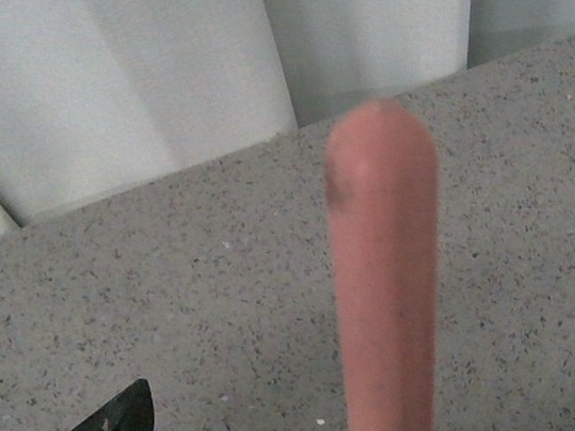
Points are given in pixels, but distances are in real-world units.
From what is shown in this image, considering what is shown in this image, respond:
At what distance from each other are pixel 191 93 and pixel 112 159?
6.4 cm

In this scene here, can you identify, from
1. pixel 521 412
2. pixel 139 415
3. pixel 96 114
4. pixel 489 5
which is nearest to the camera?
pixel 139 415

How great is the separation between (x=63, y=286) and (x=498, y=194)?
22.4cm

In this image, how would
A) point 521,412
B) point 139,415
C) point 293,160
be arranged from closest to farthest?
point 139,415, point 521,412, point 293,160

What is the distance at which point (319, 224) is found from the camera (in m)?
0.291

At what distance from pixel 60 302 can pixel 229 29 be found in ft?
0.514

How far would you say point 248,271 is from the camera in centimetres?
28.4

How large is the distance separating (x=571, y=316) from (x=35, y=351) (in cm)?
24.9

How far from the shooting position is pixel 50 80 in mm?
279

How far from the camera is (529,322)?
0.242m

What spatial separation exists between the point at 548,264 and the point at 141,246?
200 mm

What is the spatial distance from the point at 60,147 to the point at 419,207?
1.003 ft

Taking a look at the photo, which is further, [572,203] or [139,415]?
[572,203]

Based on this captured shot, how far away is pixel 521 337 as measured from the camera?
0.239 meters

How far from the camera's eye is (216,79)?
0.291m

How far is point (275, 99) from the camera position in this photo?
12.52 inches

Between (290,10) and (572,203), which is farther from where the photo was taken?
(290,10)

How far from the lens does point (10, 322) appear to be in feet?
0.971

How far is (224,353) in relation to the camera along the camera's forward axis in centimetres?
26.3

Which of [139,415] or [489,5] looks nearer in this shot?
[139,415]

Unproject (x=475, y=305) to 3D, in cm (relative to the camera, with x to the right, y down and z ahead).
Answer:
(8.4, 4.0, 25.2)

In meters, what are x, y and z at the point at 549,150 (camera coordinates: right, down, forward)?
(0.134, -0.033, 0.290)

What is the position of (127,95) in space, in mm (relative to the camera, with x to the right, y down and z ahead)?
(-75, -56, 284)
